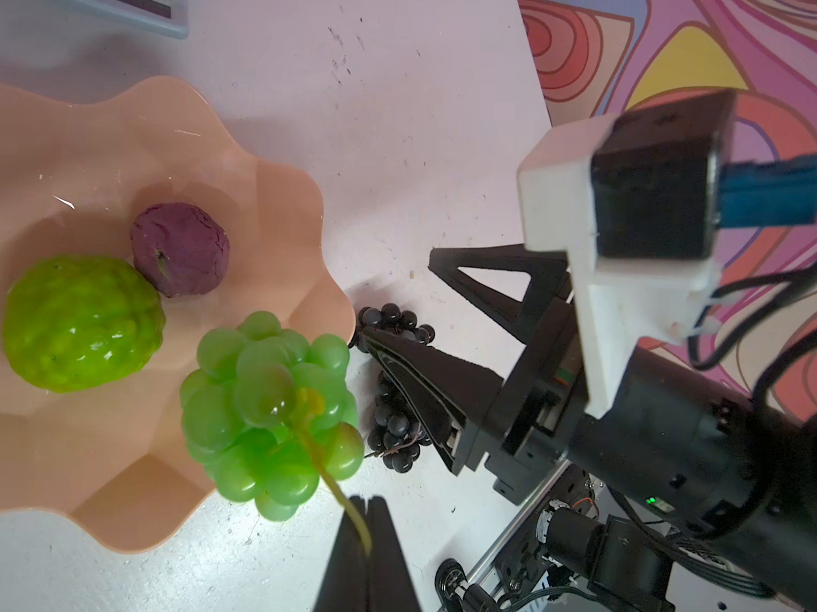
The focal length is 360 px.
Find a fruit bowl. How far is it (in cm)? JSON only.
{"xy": [40, 172], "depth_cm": 20.6}
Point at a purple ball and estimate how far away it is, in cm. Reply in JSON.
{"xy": [180, 244], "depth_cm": 21.8}
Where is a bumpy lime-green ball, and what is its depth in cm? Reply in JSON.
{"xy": [83, 317], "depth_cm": 18.2}
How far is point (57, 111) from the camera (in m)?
0.20
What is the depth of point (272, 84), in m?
0.31
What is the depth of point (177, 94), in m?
0.21
